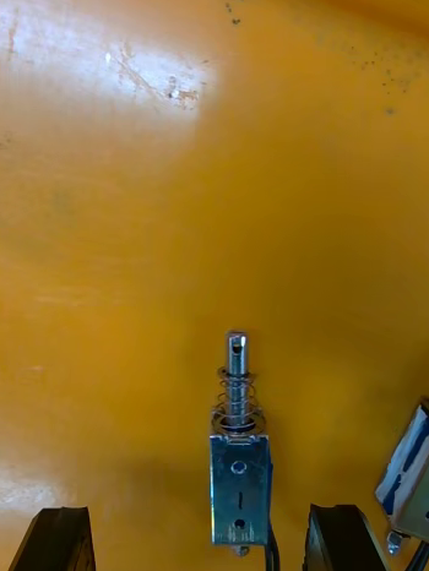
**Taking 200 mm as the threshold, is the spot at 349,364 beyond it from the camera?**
no

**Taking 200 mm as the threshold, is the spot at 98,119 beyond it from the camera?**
no

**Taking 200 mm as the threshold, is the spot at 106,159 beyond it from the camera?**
no

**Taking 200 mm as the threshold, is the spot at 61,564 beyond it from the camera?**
no

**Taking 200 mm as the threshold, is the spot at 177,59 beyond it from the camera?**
no

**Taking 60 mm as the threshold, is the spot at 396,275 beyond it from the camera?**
yes

